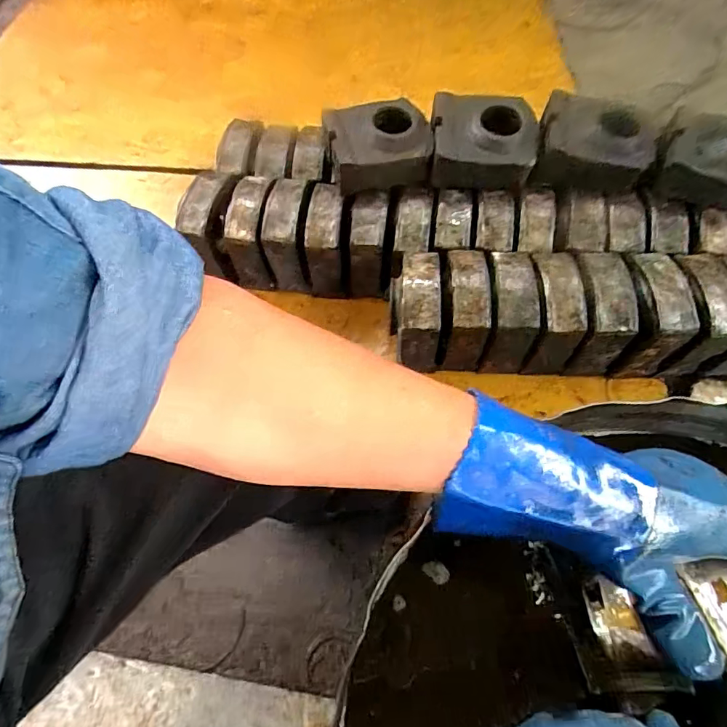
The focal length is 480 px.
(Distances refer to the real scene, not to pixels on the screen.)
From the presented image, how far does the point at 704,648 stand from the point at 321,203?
821 millimetres

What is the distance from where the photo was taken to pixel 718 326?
75.3 centimetres

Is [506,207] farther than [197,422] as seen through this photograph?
Yes

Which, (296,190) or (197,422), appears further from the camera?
(296,190)

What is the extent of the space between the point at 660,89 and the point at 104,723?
5.666ft

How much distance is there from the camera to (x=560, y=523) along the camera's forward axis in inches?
10.95

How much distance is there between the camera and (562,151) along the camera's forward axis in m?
0.832

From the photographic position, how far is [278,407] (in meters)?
0.231

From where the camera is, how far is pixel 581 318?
76.7 centimetres

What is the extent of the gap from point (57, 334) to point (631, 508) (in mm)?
302

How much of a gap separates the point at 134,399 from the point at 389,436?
0.407 feet

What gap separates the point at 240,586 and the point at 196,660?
0.110 metres

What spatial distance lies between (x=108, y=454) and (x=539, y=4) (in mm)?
1842

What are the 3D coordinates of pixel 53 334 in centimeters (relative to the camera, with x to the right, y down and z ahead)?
(-11.8, -1.1, 18.4)

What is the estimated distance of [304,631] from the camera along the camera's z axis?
0.707 m

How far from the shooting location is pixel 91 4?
185.3 cm

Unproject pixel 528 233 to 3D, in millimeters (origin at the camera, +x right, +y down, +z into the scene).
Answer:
(292, -230, 854)

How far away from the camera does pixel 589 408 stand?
436mm

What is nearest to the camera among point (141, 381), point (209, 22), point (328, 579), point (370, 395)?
point (141, 381)

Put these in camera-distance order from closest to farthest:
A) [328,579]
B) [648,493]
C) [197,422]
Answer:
[197,422] → [648,493] → [328,579]

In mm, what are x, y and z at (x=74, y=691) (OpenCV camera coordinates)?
(-409, 465, 682)

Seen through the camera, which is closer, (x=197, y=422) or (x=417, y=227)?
(x=197, y=422)

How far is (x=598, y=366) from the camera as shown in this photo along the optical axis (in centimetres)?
85.2
